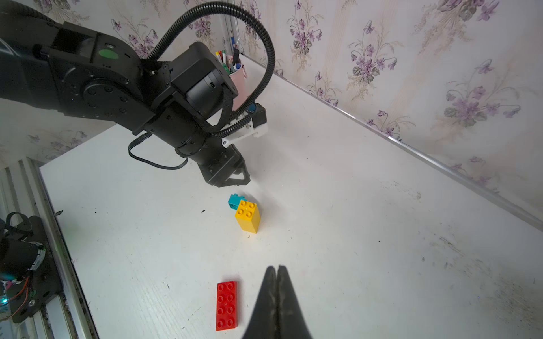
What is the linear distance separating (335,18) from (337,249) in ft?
1.69

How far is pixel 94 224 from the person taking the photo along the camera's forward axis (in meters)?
0.42

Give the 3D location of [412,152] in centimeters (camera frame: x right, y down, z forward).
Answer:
(36.7, -4.0, 49.9)

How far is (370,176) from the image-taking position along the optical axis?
0.46 m

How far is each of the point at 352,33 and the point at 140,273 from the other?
2.257ft

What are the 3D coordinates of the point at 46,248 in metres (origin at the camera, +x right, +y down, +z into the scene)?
(-0.461, 0.152, 0.387)

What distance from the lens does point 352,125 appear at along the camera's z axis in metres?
0.55

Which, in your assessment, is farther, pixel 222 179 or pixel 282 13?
pixel 282 13

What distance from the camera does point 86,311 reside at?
1.137ft

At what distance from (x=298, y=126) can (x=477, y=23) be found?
0.38m

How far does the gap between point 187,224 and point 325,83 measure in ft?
1.81

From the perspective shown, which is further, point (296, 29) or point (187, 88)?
point (296, 29)

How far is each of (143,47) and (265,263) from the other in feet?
2.30

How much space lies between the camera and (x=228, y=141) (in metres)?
0.31

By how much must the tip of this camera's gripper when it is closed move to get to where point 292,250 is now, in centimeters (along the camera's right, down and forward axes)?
(3.8, 10.1, 28.4)

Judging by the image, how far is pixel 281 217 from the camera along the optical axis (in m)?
0.41

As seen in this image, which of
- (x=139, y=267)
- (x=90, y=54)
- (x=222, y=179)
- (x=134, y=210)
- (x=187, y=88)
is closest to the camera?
(x=90, y=54)

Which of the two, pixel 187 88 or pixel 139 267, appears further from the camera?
pixel 139 267

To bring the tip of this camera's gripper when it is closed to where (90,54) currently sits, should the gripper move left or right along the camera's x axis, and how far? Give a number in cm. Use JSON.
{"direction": "left", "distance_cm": 15.9}

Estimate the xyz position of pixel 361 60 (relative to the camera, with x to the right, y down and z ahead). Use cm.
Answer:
(23.5, -26.6, 50.0)

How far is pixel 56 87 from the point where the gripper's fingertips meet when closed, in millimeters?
225

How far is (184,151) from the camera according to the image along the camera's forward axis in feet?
0.90

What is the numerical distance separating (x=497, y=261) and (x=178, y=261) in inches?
24.23

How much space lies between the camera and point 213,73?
21.4 centimetres

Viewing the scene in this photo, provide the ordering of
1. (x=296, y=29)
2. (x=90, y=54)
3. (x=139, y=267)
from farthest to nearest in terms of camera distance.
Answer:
(x=296, y=29) > (x=139, y=267) > (x=90, y=54)

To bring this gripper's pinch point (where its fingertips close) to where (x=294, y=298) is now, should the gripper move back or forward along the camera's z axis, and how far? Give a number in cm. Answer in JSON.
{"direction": "back", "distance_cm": 2.2}

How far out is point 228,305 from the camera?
0.32 meters
